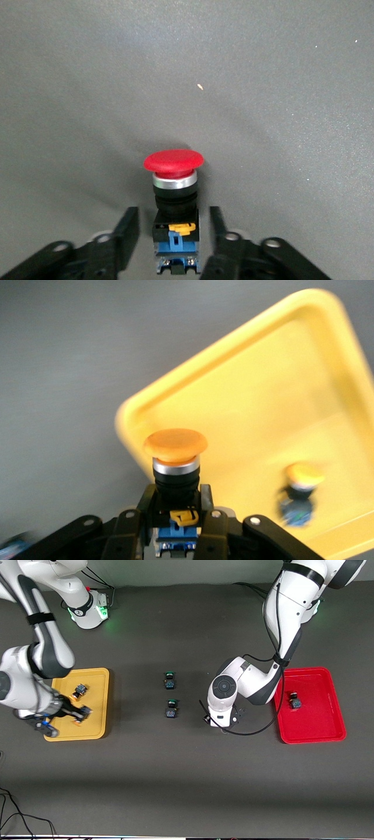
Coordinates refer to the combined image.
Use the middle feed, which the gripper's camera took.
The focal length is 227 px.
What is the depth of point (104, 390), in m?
0.28
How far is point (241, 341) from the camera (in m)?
0.23
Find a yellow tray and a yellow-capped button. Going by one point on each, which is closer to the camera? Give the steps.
Yellow tray: pixel (280, 397), depth ~ 27.1 cm
Yellow-capped button: pixel (175, 447), depth ~ 13.0 cm
Comparison: 13.0 < 27.1
Closer: yellow-capped button
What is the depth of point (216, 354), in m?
0.23
